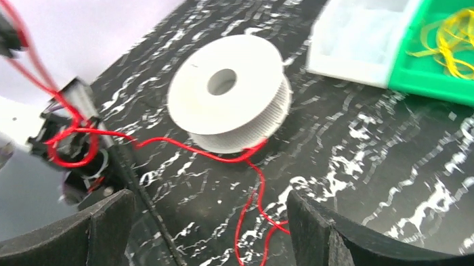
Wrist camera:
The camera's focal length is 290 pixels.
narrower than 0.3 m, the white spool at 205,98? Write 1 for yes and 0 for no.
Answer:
1
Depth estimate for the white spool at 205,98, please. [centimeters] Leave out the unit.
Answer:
47.5
